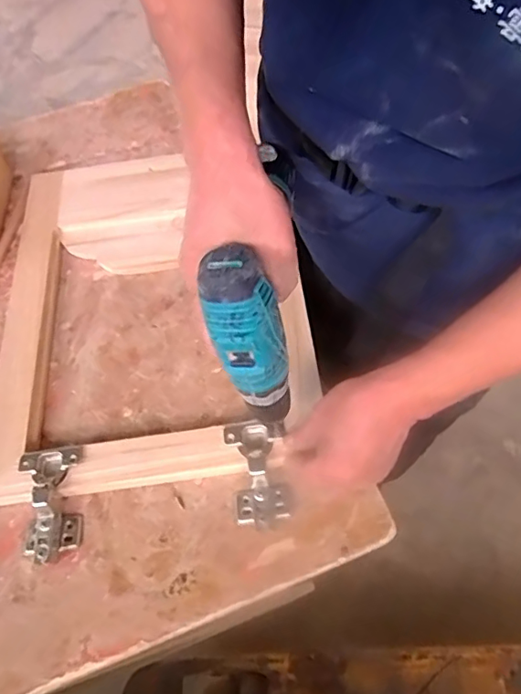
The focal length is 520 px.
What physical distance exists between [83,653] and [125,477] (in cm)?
15.3

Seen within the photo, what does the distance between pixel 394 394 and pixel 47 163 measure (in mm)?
653

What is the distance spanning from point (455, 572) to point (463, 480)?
21.4 cm

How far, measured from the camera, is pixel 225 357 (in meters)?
0.373

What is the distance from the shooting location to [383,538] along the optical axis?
18.58 inches

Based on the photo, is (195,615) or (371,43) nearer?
(371,43)

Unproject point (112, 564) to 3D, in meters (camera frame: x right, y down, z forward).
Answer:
(-0.139, 0.205, 0.485)

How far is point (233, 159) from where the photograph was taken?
1.136 feet

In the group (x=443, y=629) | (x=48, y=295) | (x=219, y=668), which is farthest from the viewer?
(x=443, y=629)

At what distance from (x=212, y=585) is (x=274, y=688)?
2.140 feet

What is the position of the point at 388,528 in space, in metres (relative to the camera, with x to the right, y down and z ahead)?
(0.118, 0.167, 0.476)

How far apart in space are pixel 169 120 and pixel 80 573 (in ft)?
2.209

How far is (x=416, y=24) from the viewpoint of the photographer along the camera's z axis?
0.256 m

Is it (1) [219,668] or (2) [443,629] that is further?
(2) [443,629]

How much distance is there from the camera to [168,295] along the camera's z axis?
65.2cm

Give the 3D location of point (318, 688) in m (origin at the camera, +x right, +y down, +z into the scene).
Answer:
(0.107, 0.630, 0.953)

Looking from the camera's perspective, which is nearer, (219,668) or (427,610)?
(219,668)

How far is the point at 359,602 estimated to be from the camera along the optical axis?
1.175 meters

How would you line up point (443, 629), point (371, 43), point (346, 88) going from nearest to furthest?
point (371, 43)
point (346, 88)
point (443, 629)

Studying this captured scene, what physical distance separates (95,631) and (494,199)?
0.477 meters

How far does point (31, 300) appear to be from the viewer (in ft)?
2.087

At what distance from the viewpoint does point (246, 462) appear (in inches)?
19.90

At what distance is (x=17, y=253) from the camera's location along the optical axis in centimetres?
70.5
